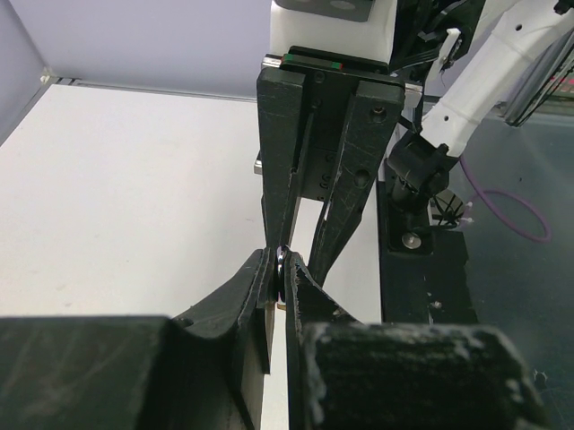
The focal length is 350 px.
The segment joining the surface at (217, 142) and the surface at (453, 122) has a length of 16 inches.
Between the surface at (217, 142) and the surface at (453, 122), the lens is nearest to the surface at (453, 122).
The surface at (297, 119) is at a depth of 7 inches.
